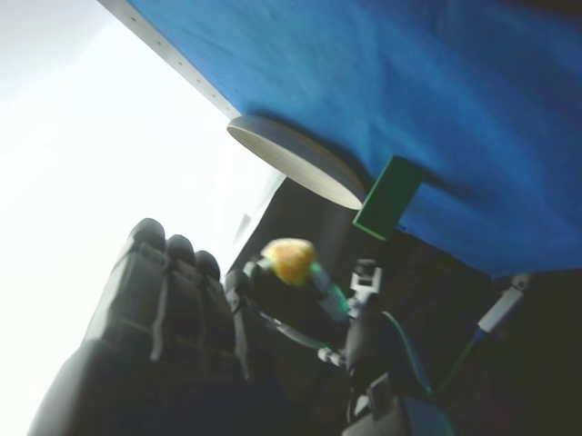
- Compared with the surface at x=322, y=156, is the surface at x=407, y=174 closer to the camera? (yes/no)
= yes
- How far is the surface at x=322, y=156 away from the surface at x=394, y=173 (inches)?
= 3.9
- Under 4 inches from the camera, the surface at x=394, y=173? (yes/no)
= no
